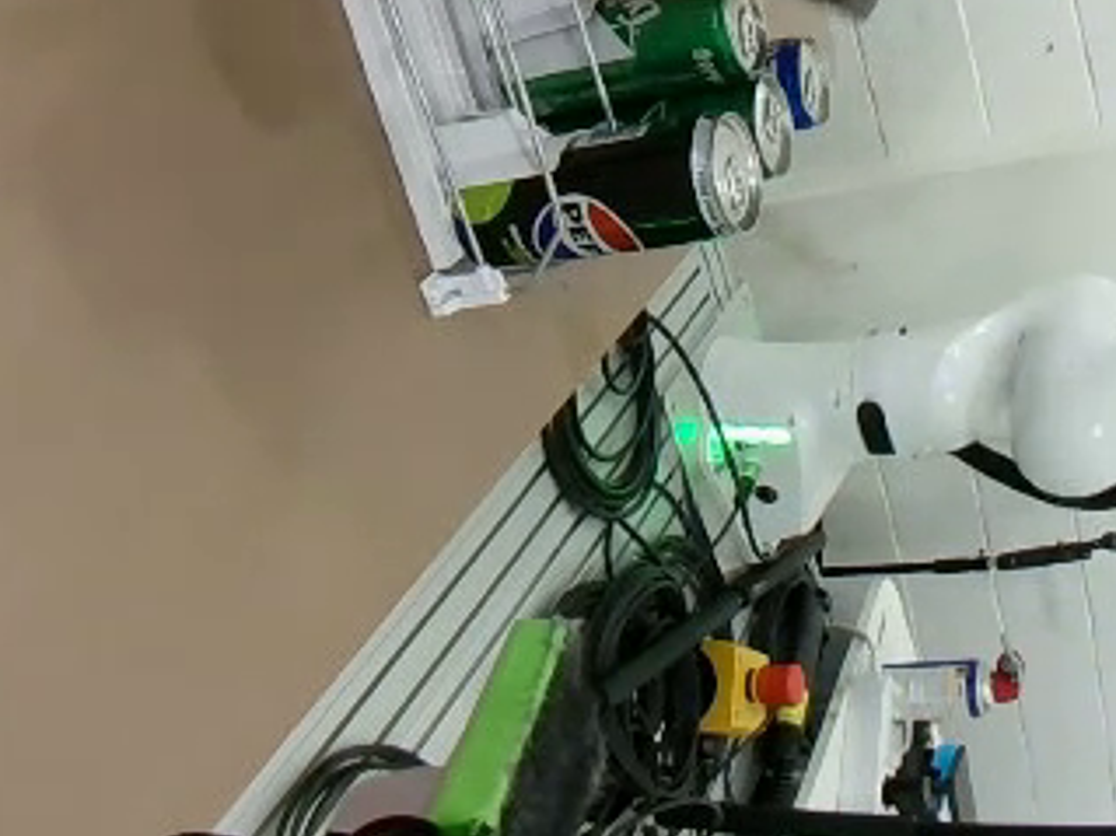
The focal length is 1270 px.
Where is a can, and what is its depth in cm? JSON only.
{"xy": [680, 183], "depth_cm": 52.6}
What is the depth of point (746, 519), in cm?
112.6
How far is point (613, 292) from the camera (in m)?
0.740
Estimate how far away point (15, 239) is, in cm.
36.3
